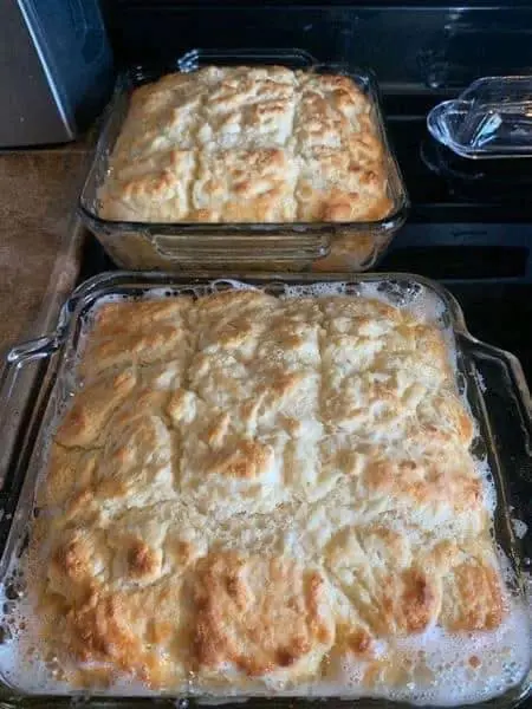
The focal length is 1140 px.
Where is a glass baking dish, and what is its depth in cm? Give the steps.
Pixel: (241, 236)
Edges: (85, 184), (407, 210)
Apparent size = √((407 - 85)² + (210 - 184)²) = 323 px
Actual size ≈ 20.1 cm
Distance = focal length · actual size / apparent size = 1140 · 20.1 / 323 = 70.9 cm
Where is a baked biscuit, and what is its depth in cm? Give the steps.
Pixel: (258, 494)
Edges: (31, 555), (471, 437)
Apparent size = √((471 - 31)² + (555 - 437)²) = 456 px
Actual size ≈ 23.6 cm
Distance = focal length · actual size / apparent size = 1140 · 23.6 / 456 = 59.0 cm
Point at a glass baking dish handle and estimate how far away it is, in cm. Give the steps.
Pixel: (242, 247)
Edges: (153, 245), (330, 247)
Apparent size = √((330 - 153)² + (247 - 245)²) = 177 px
Actual size ≈ 11.0 cm
Distance = focal length · actual size / apparent size = 1140 · 11.0 / 177 = 70.8 cm
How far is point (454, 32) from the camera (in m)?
0.825
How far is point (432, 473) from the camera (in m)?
0.594
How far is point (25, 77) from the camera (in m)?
0.743
